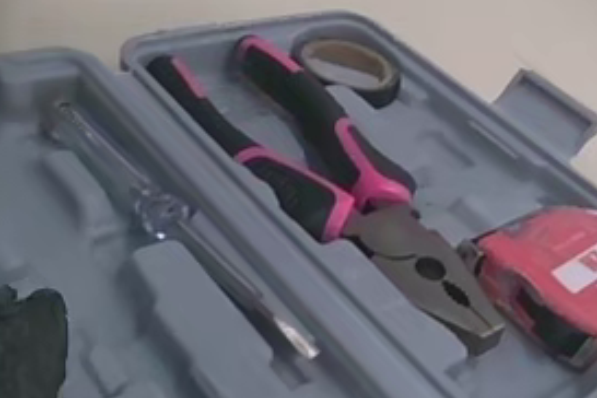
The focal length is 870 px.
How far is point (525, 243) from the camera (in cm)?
25.8
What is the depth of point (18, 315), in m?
0.090
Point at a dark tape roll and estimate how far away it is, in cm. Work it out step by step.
Location: (340, 60)
Endpoints: (305, 42), (399, 89)
Size in pixels = √((399 - 305)² + (89 - 42)²) = 105 px
Actual size ≈ 4.2 cm
Distance = focal length · actual size / size in pixels = 870 · 4.2 / 105 = 34.8 cm
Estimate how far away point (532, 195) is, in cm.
29.6
